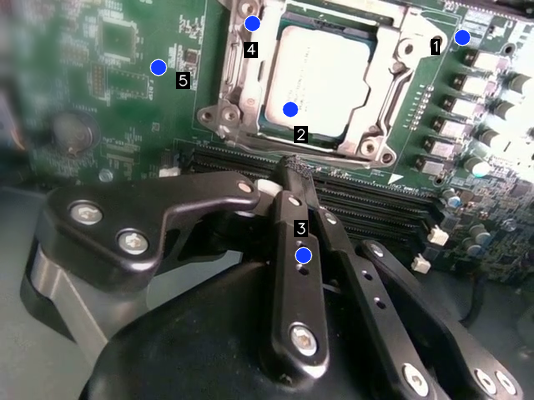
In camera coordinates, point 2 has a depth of 15.3 cm.
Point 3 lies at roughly 8.8 cm from the camera.
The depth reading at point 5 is 15.6 cm.
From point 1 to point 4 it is 9.1 cm.
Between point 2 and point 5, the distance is 6.6 cm.
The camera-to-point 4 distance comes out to 13.9 cm.
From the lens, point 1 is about 14.2 cm away.
